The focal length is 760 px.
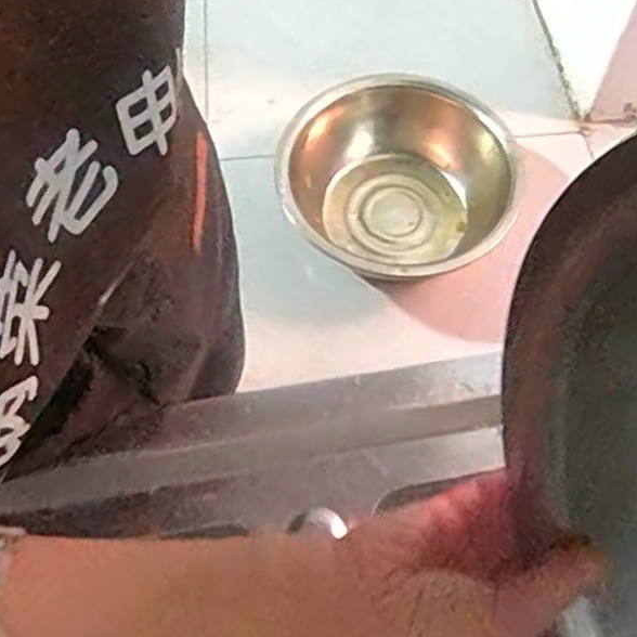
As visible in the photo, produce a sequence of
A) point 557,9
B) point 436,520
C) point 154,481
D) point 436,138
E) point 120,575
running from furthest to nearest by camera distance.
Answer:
1. point 557,9
2. point 436,138
3. point 154,481
4. point 436,520
5. point 120,575

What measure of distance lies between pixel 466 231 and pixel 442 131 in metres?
0.197

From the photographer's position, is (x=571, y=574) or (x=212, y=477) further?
(x=212, y=477)

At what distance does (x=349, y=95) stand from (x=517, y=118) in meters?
0.465

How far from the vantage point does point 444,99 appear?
4.516 ft

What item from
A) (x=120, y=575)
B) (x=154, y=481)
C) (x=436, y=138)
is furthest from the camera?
(x=436, y=138)

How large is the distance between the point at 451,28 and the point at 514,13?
0.158 m

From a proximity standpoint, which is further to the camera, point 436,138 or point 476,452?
point 436,138

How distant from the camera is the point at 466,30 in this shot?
170.9 cm

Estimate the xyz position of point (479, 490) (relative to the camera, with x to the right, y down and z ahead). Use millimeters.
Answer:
(82, 84, 395)

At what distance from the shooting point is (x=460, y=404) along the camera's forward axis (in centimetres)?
45.2

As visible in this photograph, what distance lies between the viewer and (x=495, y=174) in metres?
1.360

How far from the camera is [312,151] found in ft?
4.560

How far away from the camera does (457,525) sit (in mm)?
384

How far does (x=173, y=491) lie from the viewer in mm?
443

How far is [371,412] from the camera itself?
453 millimetres

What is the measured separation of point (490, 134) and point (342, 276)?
0.395m

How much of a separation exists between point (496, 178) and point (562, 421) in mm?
1109

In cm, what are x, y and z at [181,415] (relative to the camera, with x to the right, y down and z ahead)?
(-7.5, 5.1, 45.3)

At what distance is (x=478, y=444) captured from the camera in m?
0.444

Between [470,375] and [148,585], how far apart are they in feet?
0.691

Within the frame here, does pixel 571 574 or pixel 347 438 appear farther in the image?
pixel 347 438

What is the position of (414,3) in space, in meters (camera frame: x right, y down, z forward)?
(0.239, -0.788, 1.787)
